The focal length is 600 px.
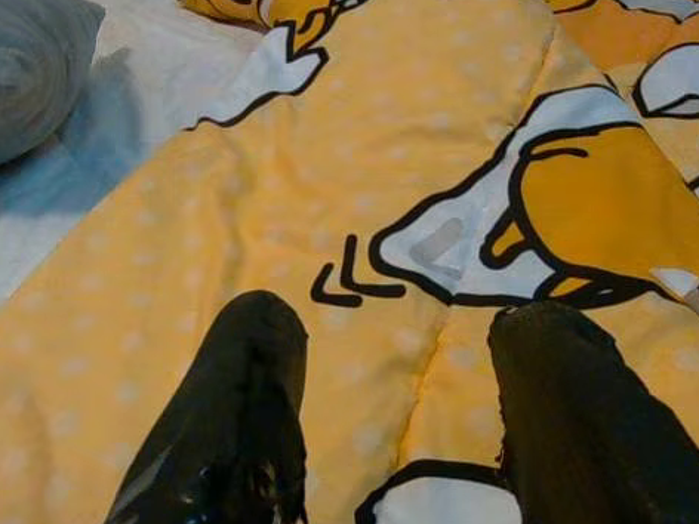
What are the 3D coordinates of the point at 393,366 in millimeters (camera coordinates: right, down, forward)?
(16, 40, 230)

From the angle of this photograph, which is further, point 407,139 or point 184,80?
point 184,80

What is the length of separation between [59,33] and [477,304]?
321 millimetres

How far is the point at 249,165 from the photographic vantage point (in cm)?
34.7

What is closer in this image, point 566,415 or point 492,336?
point 566,415

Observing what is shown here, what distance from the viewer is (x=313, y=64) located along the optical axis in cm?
39.4

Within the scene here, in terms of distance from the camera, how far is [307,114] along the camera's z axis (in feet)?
1.193

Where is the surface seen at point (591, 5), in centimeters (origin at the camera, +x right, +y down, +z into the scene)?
(19.5, -20.7, 49.1)

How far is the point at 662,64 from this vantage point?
40.0 cm

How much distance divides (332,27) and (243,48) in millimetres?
160

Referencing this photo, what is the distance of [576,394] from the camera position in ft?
0.242

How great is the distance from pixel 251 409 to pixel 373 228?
213mm

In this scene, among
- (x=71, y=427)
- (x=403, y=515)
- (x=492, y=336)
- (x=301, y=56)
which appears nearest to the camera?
(x=492, y=336)

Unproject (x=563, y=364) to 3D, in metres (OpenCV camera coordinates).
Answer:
(0.028, 0.014, 0.080)

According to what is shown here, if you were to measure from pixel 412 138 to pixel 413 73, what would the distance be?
2.10 inches

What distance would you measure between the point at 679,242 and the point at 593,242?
36 mm

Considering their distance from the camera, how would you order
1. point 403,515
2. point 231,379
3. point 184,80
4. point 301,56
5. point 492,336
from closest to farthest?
point 231,379, point 492,336, point 403,515, point 301,56, point 184,80

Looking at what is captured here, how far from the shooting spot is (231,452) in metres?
0.063

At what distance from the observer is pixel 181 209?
0.323 meters

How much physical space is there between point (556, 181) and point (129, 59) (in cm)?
43.6

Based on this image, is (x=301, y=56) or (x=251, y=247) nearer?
(x=251, y=247)

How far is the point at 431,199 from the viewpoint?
282 mm

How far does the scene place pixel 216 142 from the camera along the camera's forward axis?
36.0 centimetres
